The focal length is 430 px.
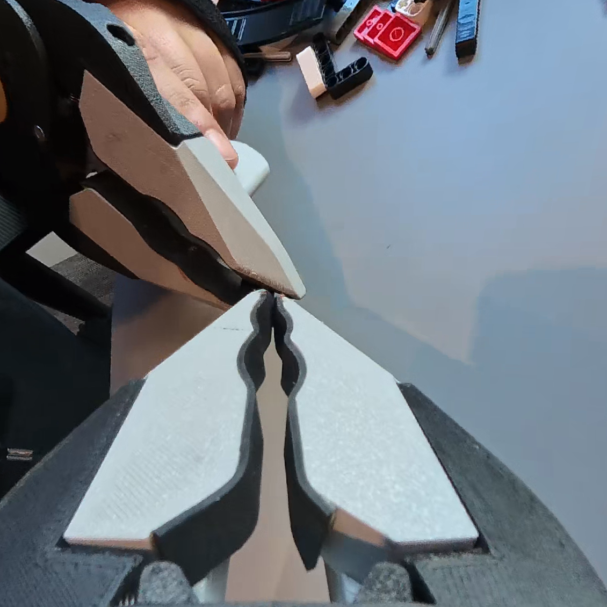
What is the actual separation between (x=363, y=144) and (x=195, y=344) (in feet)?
0.51

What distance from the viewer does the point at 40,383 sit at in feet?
0.98

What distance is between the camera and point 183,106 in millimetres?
166

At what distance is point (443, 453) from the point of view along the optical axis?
7.9cm

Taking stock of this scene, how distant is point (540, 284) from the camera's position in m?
0.17

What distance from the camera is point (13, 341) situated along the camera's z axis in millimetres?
299

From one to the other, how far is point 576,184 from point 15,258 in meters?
0.45

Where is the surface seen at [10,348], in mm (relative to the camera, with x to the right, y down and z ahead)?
(-212, 35, 294)

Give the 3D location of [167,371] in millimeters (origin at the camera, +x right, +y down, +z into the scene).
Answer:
(-31, 16, 95)

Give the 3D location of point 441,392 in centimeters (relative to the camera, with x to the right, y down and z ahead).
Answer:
(5.3, 3.7, 17.2)

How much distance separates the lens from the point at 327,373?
0.10 metres

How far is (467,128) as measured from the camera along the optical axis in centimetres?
20.0

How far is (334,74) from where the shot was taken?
23.3 centimetres

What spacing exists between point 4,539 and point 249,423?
0.144 ft

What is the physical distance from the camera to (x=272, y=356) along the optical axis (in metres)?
0.21
